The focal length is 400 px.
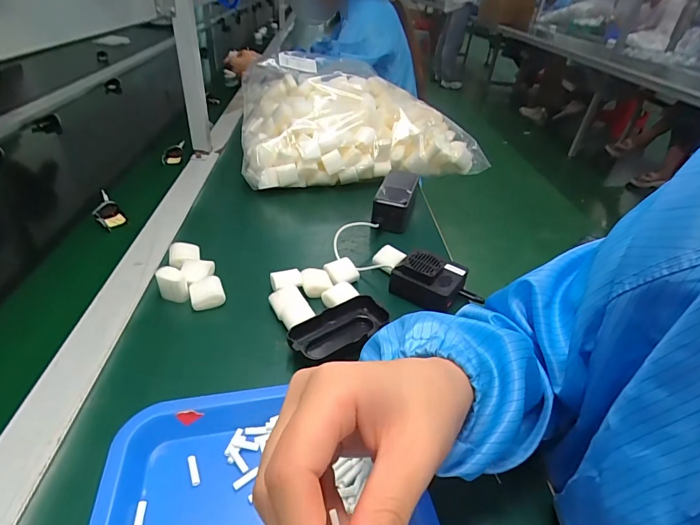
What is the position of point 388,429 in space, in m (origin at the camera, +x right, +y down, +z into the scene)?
(0.015, 0.065, 0.157)

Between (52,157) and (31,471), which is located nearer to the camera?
(31,471)

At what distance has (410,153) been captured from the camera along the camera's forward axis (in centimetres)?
75.3

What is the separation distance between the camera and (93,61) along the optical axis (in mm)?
1578

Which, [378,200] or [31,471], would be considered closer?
[31,471]

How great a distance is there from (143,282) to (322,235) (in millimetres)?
264

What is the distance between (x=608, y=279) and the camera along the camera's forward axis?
0.247 metres

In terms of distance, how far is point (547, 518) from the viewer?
319 mm

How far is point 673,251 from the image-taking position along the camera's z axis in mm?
213

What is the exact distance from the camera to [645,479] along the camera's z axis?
206mm

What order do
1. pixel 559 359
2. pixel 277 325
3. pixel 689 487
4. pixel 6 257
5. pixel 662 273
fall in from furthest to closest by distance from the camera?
pixel 6 257
pixel 277 325
pixel 559 359
pixel 662 273
pixel 689 487

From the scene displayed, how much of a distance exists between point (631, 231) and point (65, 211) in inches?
76.25

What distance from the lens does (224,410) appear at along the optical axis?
336mm

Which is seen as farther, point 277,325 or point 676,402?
point 277,325

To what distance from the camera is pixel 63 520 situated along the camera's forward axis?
289 millimetres

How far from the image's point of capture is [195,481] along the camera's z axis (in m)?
0.305

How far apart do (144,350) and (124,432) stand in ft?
0.381

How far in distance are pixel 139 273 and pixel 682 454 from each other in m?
0.544

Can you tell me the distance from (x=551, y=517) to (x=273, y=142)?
2.007 feet

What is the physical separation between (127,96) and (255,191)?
0.953 m

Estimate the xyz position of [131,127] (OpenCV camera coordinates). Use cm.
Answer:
(-76.7, -47.5, 140.9)

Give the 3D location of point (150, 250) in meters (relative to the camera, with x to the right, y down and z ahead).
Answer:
(-0.272, -0.017, 0.549)

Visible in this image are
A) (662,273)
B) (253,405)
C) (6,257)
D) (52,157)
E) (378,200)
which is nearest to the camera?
(662,273)
